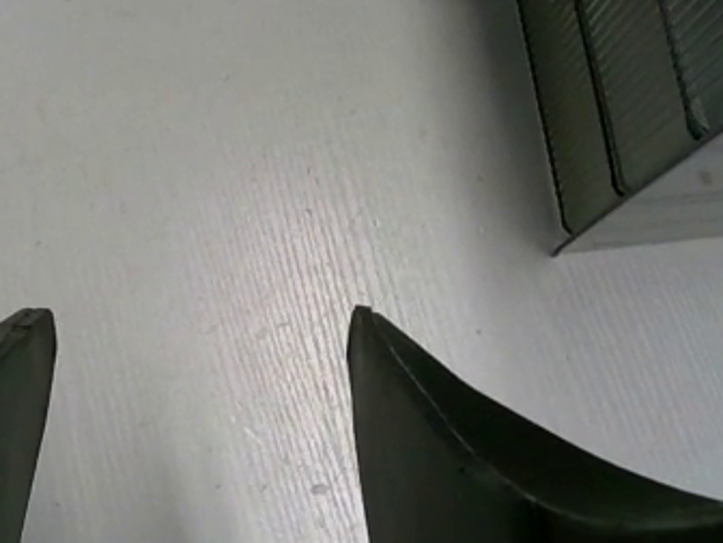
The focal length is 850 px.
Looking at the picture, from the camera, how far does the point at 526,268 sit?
37.1cm

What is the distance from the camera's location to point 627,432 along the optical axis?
35.9cm

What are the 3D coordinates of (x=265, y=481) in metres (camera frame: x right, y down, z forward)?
(-0.038, 0.082, 0.330)

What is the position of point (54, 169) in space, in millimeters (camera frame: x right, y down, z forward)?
(-132, -44, 348)

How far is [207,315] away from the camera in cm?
34.3

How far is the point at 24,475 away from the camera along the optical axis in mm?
125

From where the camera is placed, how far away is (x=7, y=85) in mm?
354

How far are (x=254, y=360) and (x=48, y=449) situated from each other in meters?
0.09

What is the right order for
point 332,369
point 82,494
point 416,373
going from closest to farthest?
point 416,373 → point 82,494 → point 332,369

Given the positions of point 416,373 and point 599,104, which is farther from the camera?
point 599,104

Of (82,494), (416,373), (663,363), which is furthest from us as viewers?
(663,363)

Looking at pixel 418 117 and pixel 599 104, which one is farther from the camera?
pixel 418 117

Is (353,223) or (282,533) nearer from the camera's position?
(282,533)

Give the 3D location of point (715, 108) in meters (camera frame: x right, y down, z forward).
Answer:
(0.103, -0.048, 0.264)

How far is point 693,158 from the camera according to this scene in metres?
0.28

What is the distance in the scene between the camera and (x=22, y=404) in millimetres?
124

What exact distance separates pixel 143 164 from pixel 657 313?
0.743 ft

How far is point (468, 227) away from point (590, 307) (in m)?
0.06

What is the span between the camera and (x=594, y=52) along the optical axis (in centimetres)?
33.2

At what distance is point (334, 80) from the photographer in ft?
1.25

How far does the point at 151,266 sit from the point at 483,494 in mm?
286

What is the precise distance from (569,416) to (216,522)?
0.483 feet

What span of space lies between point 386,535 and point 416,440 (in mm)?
26
